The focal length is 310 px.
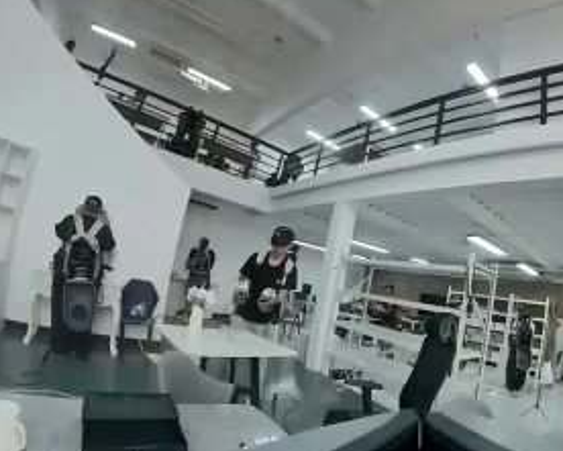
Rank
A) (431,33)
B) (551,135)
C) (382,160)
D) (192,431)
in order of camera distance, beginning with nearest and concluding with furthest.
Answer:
1. (192,431)
2. (551,135)
3. (382,160)
4. (431,33)

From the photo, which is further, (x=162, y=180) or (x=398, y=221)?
(x=398, y=221)

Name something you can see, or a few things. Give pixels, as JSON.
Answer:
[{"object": "container", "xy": [135, 431]}]

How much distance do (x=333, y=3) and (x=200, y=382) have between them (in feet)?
21.654

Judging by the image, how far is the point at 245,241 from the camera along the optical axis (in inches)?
274.71

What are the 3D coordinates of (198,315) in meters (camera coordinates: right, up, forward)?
(-0.503, -0.511, 1.888)

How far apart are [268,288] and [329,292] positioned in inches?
70.64

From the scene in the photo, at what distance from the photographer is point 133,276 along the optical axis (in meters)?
3.948

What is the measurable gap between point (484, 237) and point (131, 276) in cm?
493.9

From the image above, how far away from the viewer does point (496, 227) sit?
12.413 feet

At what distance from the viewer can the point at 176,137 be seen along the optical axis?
6.098 meters

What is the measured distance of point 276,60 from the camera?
293.85 inches

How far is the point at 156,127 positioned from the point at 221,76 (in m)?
3.223

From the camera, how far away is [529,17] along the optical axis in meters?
2.687

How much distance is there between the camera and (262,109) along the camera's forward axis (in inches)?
346.58

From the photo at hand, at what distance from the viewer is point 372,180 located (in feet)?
12.613

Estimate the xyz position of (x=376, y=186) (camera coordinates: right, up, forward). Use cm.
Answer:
(114.3, 50.4, 375.1)

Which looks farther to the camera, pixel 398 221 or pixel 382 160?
pixel 398 221
